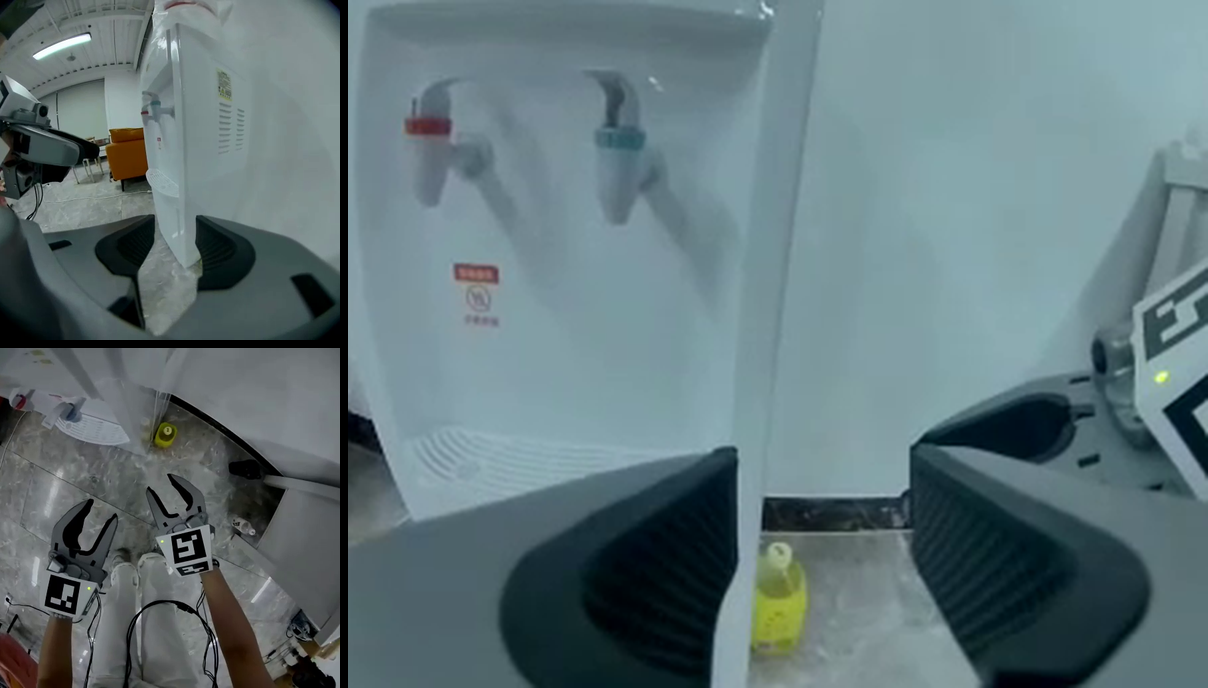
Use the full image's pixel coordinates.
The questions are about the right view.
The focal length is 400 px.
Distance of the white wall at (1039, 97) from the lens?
438 mm
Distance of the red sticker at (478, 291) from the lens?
241 mm
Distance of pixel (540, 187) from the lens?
218 mm
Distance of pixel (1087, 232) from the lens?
532 mm
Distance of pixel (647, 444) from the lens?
303 mm
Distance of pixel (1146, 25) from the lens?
367 mm
